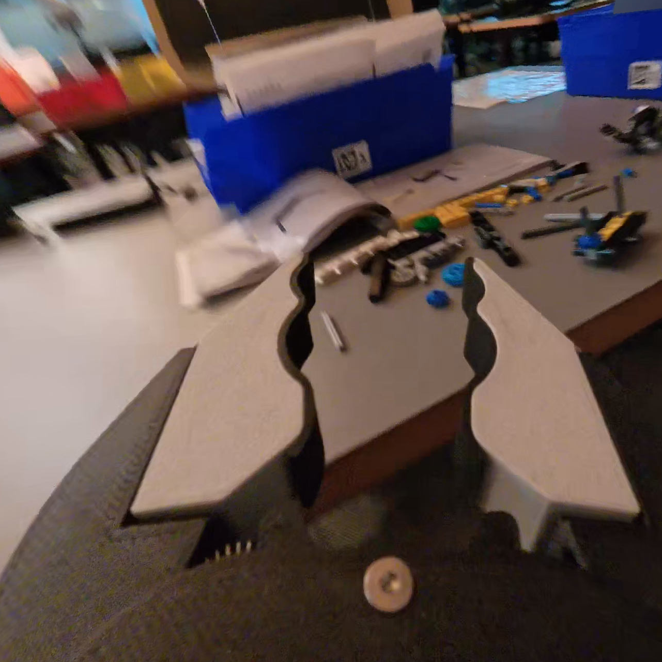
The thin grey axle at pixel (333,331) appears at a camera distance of 254 mm.
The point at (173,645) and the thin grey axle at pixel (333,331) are 207 mm apart.
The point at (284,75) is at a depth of 381 mm.
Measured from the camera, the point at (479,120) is 564 mm away.
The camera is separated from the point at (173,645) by 51 mm.
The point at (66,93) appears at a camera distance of 1613 mm.
